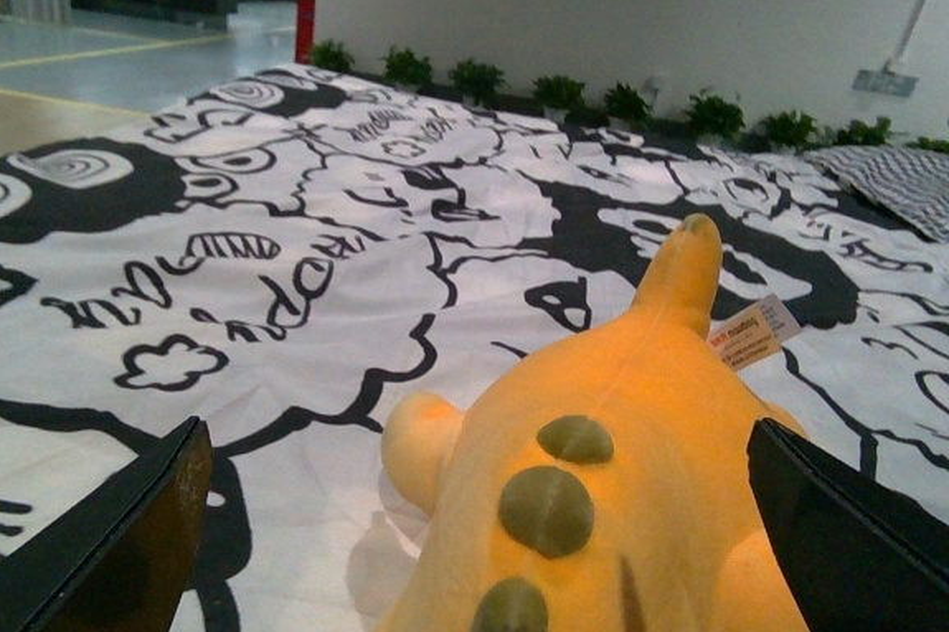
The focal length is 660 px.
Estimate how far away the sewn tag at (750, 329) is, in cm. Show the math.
Real size ≈ 2.2 cm
Edge pixels: (739, 312), (768, 356)
Size in the image = √((768 - 739)² + (356 - 312)²) = 53 px
Distance = focal length × real size / size in the image = 660 × 2.2 / 53 = 27.4 cm
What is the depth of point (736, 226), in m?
0.85
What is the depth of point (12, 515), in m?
0.28
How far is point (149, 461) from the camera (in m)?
0.09
